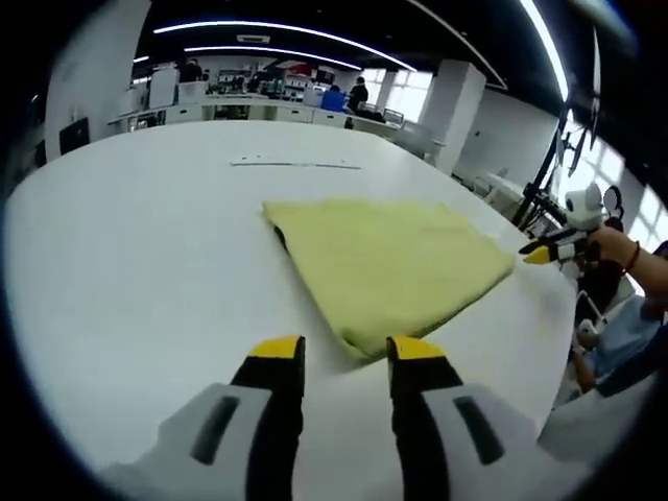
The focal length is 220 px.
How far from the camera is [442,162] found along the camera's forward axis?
3754 mm

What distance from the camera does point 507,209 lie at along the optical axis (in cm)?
185.3

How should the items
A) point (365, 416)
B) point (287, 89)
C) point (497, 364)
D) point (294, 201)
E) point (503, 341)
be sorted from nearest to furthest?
point (365, 416), point (497, 364), point (503, 341), point (294, 201), point (287, 89)

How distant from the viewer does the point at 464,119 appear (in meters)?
3.26

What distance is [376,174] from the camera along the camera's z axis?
484mm

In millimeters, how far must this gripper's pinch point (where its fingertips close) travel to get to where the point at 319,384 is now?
44

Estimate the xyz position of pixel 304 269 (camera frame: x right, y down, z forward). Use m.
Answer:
(-0.036, 0.021, 0.199)

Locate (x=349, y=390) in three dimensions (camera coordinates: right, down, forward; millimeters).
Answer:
(3, 97, 126)

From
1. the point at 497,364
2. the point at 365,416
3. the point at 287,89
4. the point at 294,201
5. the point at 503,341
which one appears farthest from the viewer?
the point at 287,89

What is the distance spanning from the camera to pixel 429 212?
0.37m

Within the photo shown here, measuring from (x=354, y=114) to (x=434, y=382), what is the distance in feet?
9.19

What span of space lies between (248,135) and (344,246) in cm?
54.0

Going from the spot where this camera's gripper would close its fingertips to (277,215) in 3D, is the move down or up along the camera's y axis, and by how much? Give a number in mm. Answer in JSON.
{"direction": "up", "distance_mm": 88}

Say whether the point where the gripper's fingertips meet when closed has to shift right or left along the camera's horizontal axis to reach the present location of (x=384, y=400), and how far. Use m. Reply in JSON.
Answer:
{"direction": "right", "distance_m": 0.030}

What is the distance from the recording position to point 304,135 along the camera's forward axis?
0.67 m

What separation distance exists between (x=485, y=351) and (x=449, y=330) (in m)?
0.05

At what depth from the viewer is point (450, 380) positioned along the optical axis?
6.9 centimetres

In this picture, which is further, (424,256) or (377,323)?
(424,256)

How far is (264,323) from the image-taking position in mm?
154

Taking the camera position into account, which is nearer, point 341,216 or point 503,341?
point 503,341

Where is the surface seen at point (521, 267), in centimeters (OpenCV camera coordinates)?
(35.1, 4.1, 33.2)

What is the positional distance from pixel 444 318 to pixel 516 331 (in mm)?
120

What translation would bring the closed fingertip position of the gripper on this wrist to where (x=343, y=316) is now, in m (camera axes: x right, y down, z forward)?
(0.002, 0.003, 0.040)

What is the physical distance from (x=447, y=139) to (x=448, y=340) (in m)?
4.29

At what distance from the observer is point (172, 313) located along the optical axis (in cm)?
13.2

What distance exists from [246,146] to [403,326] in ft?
1.68
